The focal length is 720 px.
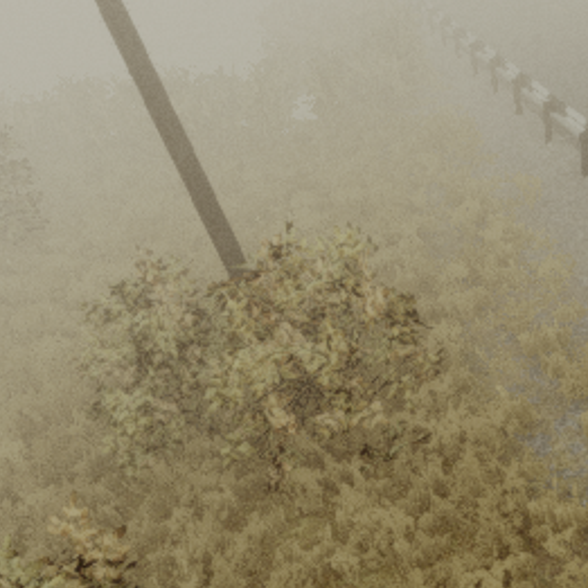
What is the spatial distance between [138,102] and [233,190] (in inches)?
201

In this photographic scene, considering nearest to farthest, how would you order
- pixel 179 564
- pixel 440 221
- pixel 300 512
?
pixel 179 564 < pixel 300 512 < pixel 440 221

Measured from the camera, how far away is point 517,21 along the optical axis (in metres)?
22.6

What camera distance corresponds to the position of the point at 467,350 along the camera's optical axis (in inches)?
364

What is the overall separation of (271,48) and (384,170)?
40.1ft

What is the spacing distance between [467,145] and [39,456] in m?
9.45

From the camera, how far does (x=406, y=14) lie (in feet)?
65.0

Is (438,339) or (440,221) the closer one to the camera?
(438,339)

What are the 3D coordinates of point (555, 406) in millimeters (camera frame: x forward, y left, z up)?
(7817, -2965, -1270)

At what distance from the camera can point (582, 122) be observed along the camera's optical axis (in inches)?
490

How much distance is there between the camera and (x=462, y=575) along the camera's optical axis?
20.6 ft

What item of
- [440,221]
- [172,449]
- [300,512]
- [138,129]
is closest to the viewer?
[300,512]

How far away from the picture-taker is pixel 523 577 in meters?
6.34

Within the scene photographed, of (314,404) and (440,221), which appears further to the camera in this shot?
(440,221)

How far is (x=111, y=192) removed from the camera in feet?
57.6

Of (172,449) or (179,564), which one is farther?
(172,449)

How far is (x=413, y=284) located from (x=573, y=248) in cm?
264

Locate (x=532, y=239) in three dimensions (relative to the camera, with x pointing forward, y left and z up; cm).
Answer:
(1092, -380, 87)

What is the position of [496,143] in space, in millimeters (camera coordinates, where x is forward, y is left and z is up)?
(14781, -4358, 3249)

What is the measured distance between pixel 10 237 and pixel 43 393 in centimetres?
661

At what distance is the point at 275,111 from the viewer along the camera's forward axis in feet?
61.8

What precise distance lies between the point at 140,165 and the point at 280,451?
38.6 feet

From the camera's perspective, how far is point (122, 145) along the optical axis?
2009cm
